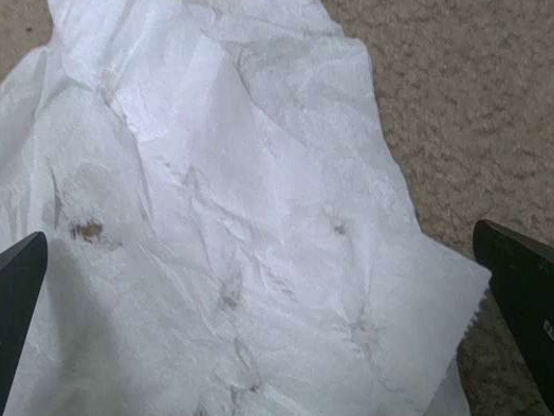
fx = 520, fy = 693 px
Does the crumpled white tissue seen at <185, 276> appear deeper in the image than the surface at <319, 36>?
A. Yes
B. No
B
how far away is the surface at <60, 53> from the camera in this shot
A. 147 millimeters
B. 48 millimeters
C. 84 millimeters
A
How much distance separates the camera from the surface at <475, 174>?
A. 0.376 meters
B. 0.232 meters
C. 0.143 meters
C
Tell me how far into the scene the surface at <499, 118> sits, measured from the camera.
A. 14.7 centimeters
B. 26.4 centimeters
A
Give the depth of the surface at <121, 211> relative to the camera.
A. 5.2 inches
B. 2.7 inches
A
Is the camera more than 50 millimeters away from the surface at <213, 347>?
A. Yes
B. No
A
